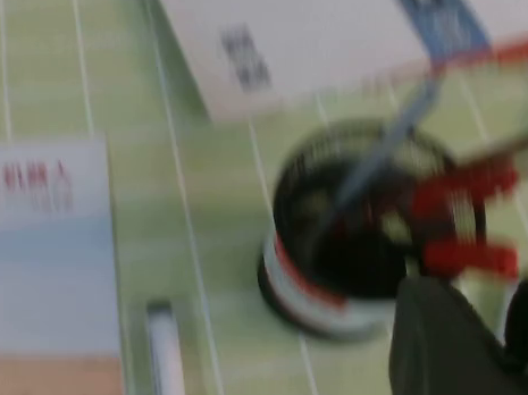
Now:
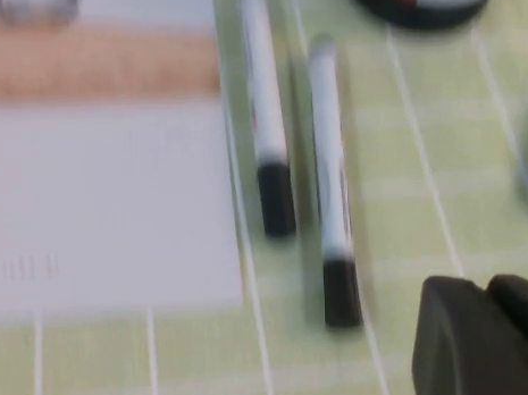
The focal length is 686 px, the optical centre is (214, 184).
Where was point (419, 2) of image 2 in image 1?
[333, 328]
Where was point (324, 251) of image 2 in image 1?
out of view
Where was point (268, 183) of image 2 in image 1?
out of view
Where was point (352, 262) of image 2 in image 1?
out of view
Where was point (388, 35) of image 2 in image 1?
[302, 342]
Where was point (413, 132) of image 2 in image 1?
out of view
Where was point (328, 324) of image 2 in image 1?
out of view
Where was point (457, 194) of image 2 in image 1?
out of view
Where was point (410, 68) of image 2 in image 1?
[327, 386]
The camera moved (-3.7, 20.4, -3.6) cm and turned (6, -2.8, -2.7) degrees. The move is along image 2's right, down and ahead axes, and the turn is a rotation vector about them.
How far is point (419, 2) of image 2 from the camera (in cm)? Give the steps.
In image 1: (333, 328)
Lens distortion: small
Without the rotation = (333, 328) rotated by (-6, 2.8, 2.7) degrees = (363, 413)
Parallax in y = 413 - 2 = 411 px
Pixels from centre = 413 - 184 = 229 px
Depth = (focal length * move down - pixels from centre * move ahead) / parallax = (686 * 20.4 - 229 * (-3.6)) / 411 = (13994.4 - (-824.4)) / 411 = 14818.8 / 411 = 36.1 cm
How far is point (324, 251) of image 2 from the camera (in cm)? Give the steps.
In image 1: out of view, so can't triangulate
Depth by eye: about 30.9 cm
